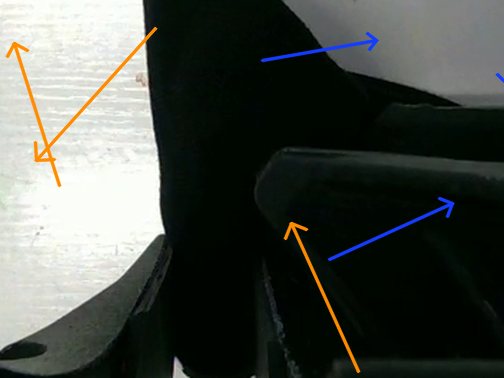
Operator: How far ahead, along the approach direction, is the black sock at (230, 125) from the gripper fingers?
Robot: 1.3 centimetres
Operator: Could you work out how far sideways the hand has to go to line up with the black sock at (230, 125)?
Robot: 0.3 centimetres right
